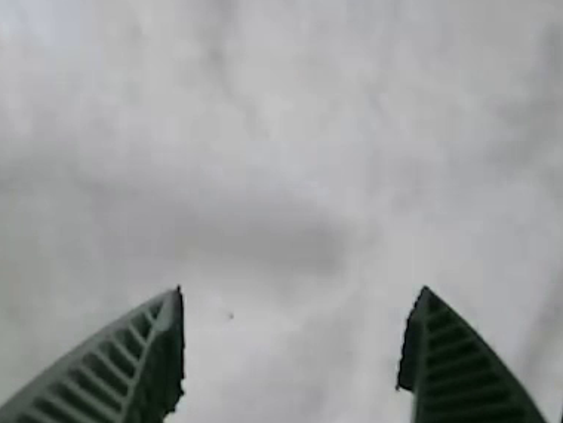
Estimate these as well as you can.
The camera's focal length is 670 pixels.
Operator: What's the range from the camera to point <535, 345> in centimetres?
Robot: 13.7 cm
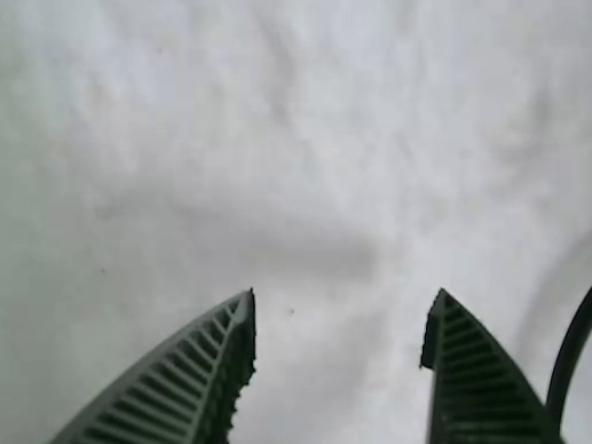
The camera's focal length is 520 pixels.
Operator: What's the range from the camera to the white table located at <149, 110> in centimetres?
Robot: 11.5 cm
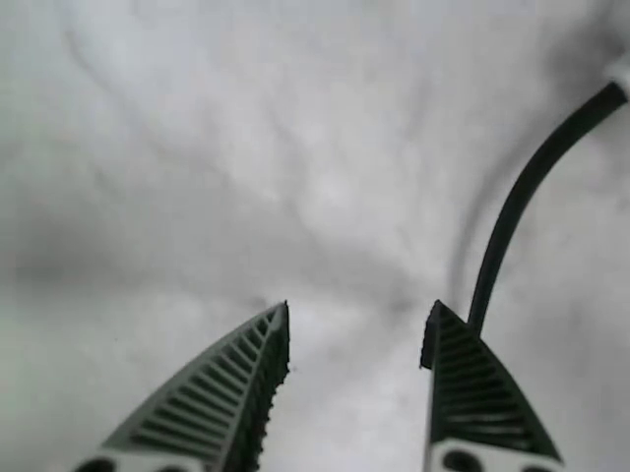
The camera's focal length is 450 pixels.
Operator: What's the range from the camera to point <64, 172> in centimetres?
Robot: 10.5 cm
